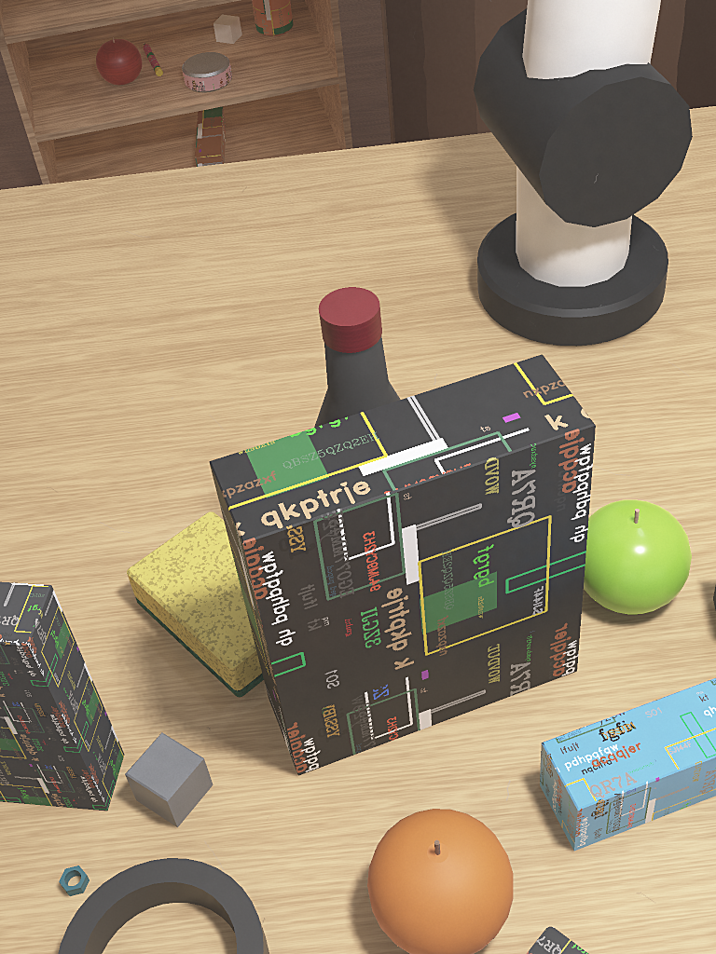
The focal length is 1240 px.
Question: I'm trying to tell which is farther from the camera, the nut at [69, 876] or the point at [506, 199].
Answer: the point at [506, 199]

Question: How far would I have to move to get from the block at [169, 779] to the box at [413, 557] in a straight line (millimetres)? A rough figure will do.
Answer: ~190 millimetres

Question: dist the sponge at [201, 601] to the nut at [69, 876] (millimetres)? A rough figure will do.
Answer: ~171 millimetres

Question: Estimate the distance from the camera to the block at [169, 779]. In millimetres, please. A rough figure will do.
Answer: ~661 millimetres

